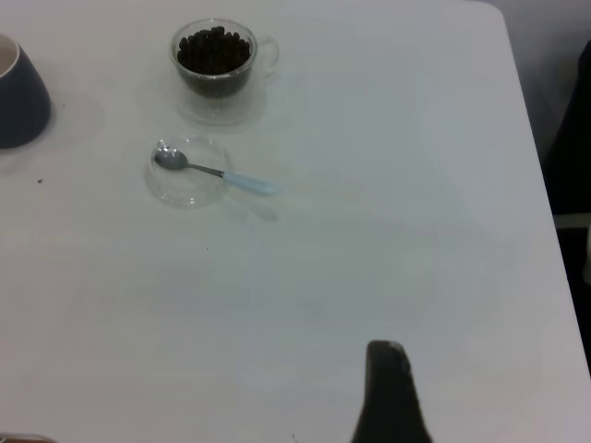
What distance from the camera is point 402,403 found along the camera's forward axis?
9.7 centimetres

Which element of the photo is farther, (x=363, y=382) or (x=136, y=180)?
(x=136, y=180)

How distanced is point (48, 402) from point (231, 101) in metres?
0.334

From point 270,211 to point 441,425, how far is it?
24.4 cm

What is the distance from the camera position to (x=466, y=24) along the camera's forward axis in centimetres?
70.6

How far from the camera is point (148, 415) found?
1.456 ft

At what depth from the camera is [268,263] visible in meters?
0.518

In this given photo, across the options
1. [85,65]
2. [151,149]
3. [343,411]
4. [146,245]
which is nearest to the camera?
[343,411]

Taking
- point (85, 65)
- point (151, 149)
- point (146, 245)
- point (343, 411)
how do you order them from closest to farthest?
point (343, 411), point (146, 245), point (151, 149), point (85, 65)

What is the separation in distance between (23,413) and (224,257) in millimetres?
204

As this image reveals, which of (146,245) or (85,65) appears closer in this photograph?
(146,245)

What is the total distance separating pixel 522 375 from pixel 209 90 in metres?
0.388

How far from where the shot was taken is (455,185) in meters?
0.573

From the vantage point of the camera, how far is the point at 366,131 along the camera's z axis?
0.608 metres

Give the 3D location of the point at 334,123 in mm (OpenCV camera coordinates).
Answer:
(48, -113, 612)

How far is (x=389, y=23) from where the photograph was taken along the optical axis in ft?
2.303

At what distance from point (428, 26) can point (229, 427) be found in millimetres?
529

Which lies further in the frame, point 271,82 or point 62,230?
point 271,82

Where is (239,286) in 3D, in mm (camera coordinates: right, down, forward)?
(-46, 54, 505)

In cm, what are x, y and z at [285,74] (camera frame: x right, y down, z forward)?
(-0.6, -17.6, 64.9)

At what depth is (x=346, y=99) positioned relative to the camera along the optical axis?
63.1 centimetres

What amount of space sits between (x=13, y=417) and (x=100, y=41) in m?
0.432

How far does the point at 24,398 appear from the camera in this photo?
0.448 metres
